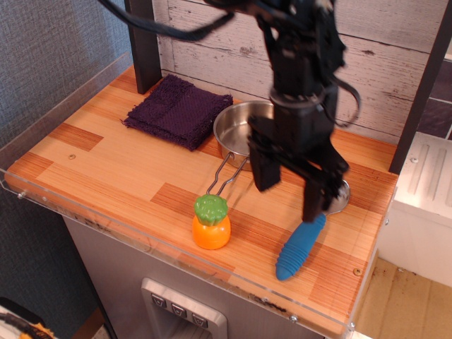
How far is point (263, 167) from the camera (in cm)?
38.1
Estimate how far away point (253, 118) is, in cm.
37.3
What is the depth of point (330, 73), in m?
0.301
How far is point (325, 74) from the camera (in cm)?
29.6
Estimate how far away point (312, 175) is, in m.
0.337
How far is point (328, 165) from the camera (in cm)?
31.8
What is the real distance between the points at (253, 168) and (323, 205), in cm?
6.9
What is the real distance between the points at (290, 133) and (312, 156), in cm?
2.4
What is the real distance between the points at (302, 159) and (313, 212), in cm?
4.4
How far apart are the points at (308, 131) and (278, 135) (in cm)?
2.5
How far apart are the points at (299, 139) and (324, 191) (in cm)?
4.6
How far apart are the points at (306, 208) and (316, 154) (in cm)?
5.1
